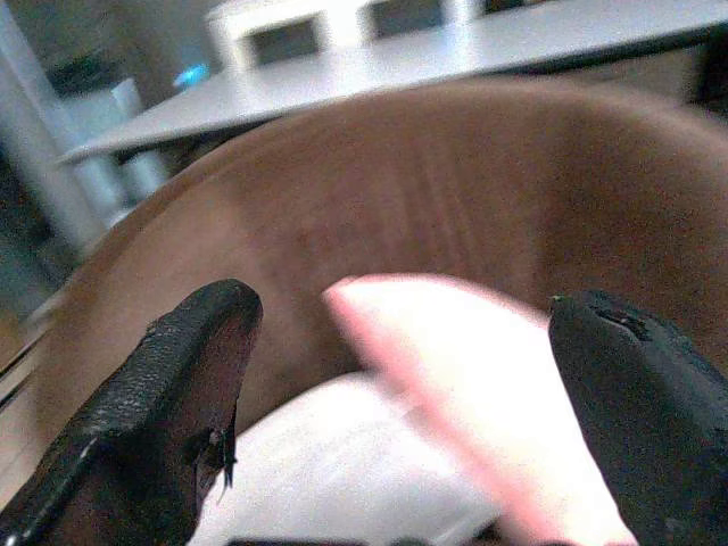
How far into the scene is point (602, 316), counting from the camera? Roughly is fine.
About 83 mm.
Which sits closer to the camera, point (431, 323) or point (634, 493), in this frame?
That would be point (634, 493).
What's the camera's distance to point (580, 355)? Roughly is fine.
Estimated at 92 mm.
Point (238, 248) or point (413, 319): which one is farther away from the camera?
Point (238, 248) is the farther one.
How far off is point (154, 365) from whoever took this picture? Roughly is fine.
Somewhere near 66 mm.
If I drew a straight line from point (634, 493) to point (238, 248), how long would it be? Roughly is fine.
That's roughly 516 mm.
